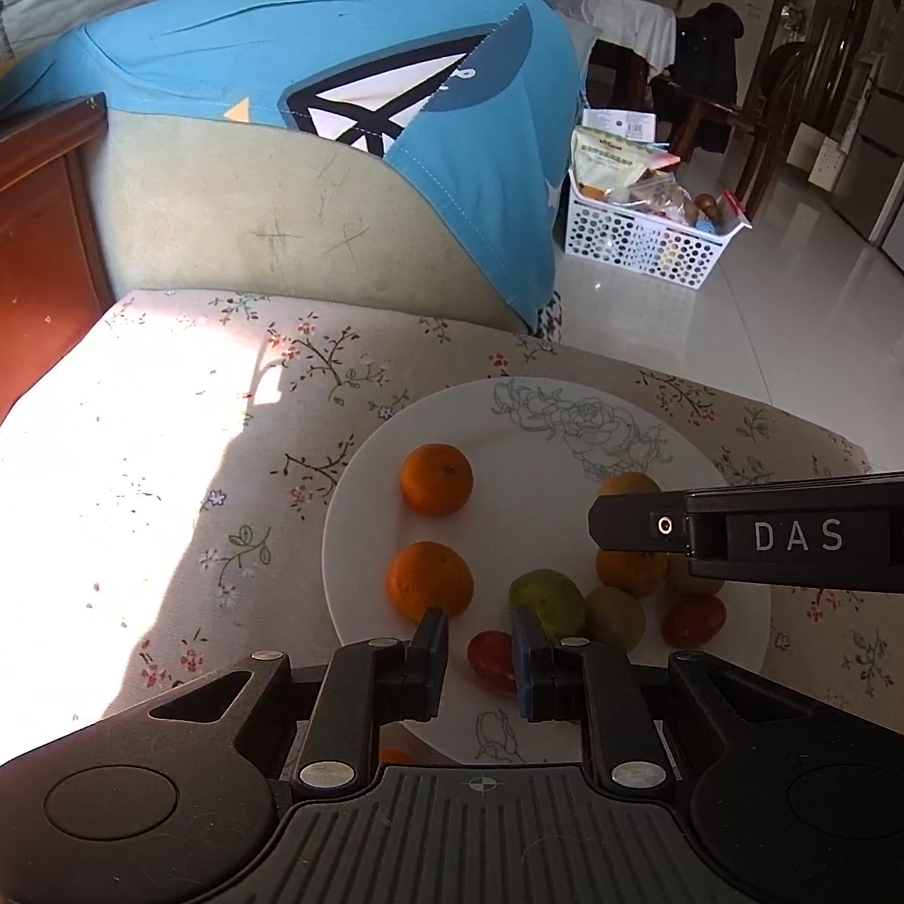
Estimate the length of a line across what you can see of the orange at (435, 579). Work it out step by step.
Actual span: about 3.2 cm
Opposite edges: (385, 587), (470, 574)
Span in the image = sqrt((470 - 385)^2 + (587 - 574)^2) = 86 px
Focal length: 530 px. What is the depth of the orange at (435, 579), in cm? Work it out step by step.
Depth = focal length * actual span / span in the image = 530 * 3.2 / 86 = 19.7 cm
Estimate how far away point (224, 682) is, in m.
0.083
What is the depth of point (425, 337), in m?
0.304
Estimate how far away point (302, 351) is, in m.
0.290
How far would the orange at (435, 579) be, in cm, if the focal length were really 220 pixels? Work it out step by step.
Depth = focal length * actual span / span in the image = 220 * 3.2 / 86 = 8.2 cm
